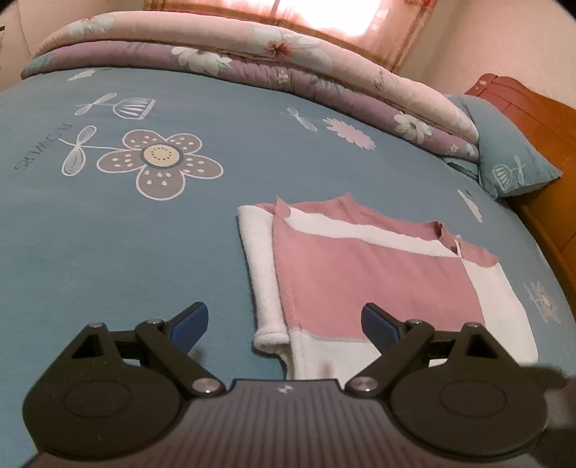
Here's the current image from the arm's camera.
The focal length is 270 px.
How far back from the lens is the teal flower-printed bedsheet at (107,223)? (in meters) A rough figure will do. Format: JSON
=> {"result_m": 0.22}
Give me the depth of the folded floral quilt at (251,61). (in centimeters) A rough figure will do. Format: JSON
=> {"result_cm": 65}
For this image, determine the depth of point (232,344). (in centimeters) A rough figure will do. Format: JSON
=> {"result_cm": 19}
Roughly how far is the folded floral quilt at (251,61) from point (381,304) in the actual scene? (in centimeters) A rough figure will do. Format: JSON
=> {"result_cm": 74}
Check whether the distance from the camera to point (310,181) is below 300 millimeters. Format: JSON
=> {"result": false}
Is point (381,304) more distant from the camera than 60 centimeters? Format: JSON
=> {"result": false}
